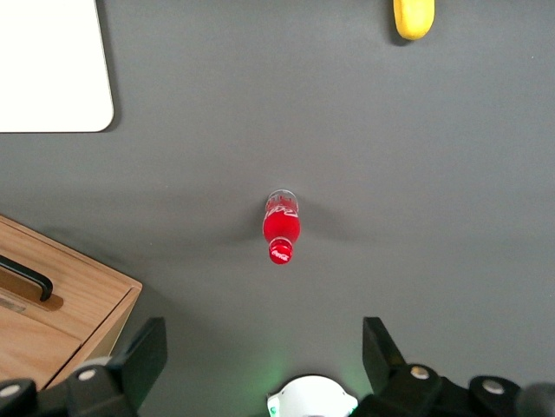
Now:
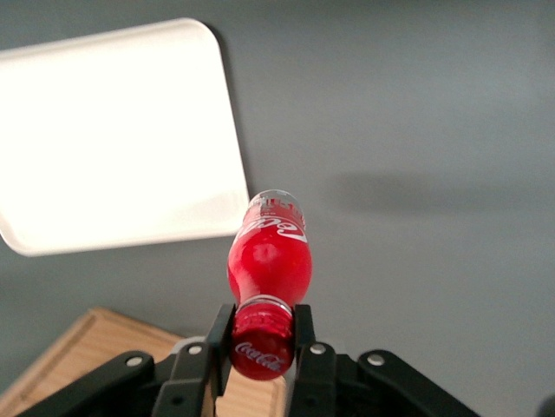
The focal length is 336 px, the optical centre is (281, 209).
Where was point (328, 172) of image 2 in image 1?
[181, 85]
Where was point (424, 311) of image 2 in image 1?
hidden
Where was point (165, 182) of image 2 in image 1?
[36, 75]
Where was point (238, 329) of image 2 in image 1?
moved
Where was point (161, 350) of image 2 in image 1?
[22, 240]
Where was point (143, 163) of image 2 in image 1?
[16, 54]
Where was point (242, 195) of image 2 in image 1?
[106, 96]
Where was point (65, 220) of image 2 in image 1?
out of view
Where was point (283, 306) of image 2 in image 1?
moved
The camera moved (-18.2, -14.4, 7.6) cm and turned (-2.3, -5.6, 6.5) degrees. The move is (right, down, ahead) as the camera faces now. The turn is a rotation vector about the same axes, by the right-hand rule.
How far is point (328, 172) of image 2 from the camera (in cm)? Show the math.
In image 1: (181, 85)
Lens distortion: small
Without the rotation = (181, 85) rotated by (2.3, 5.6, -6.5) degrees = (201, 83)
Disparity in x = 201 − 328 = -127 px
Pixels from centre = 201 − 281 = -80 px
Depth = (focal length × move right − pixels from centre × move ahead) / disparity = (336 × (-18.2) − (-80) × 7.6) / (-127) = (-6115.2 − (-608)) / (-127) = -5507.2 / (-127) = 43.4 cm
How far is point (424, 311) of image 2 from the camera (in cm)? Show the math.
In image 1: hidden, so can't triangulate
Depth by eye ≈ 49.8 cm
